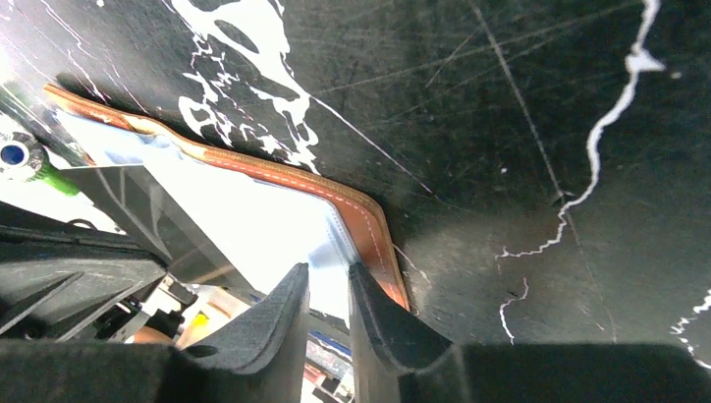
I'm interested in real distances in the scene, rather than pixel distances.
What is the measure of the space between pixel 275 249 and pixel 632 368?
0.438 feet

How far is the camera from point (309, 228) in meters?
0.129

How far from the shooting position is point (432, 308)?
0.497 ft

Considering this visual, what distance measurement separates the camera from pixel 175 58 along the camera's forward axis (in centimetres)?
10.0

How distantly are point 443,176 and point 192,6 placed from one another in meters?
0.058

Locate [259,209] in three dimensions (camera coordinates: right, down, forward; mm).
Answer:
(-31, 3, 135)

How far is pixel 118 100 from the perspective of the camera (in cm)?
14.7

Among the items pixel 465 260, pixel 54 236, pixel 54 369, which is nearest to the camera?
pixel 54 369

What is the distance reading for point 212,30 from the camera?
8.3 centimetres

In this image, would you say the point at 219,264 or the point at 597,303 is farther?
the point at 219,264

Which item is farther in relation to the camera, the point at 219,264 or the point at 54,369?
the point at 219,264

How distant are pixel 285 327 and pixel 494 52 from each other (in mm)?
63

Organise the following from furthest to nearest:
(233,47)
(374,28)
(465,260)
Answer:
(465,260) → (233,47) → (374,28)

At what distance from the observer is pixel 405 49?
0.205 ft

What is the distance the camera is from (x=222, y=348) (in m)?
0.072

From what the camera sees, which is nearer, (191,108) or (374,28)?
(374,28)

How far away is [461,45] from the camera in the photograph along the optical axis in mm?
57

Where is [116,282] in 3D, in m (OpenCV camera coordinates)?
(-0.115, 0.039, 0.197)

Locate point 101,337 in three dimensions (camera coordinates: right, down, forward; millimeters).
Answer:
(-252, 135, 404)

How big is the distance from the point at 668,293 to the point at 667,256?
12 millimetres

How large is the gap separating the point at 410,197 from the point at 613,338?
5.8 cm

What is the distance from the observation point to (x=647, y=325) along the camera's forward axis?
8.9 centimetres
